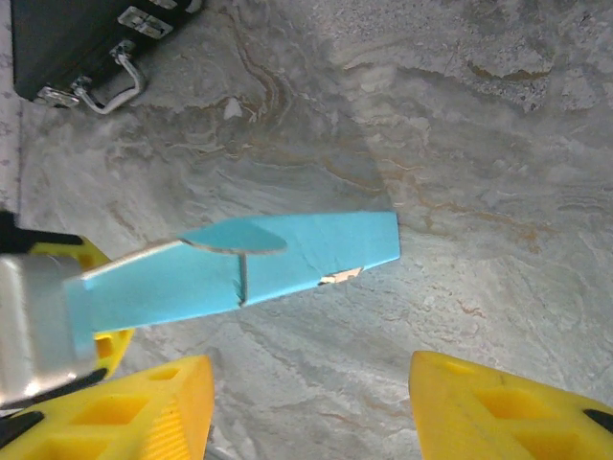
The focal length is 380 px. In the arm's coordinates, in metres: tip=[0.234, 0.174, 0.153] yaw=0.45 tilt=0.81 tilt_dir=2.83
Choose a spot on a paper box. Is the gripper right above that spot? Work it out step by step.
Paper box: pixel (240, 264)
Where the gripper would land: (466, 309)
Error right in the picture ≈ -0.038 m
Error up in the picture ≈ 0.027 m
Picture right, in the arm's axes = (cos(yaw), sin(yaw)) = (cos(0.45), sin(0.45)) = (0.900, 0.435)
Picture up, in the arm's axes = (-sin(yaw), cos(yaw)) = (-0.435, 0.900)
Move = error right × picture right + error up × picture up = -0.038 × (0.900, 0.435) + 0.027 × (-0.435, 0.900) = (-0.046, 0.008) m
Target = tip + move = (0.234, 0.174) + (-0.046, 0.008) = (0.188, 0.182) m
Distance to move = √((-0.046)² + 0.008²) = 0.047 m
Lined up (within 0.02 m)? 0.047 ≥ 0.02, so no
